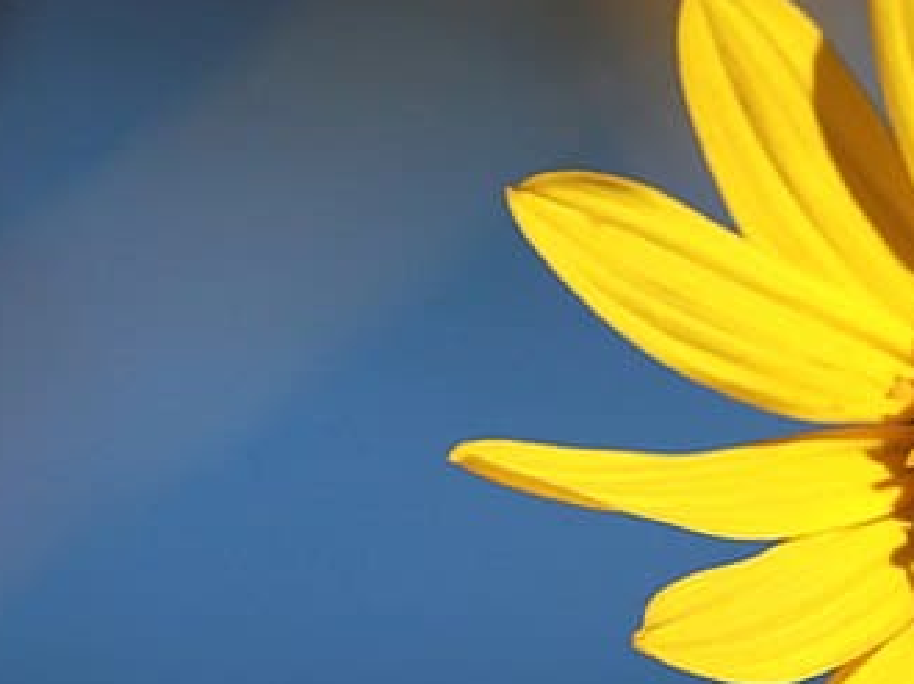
length the yellow petal seen at (x=713, y=477) please
Answer:
1.9 centimeters
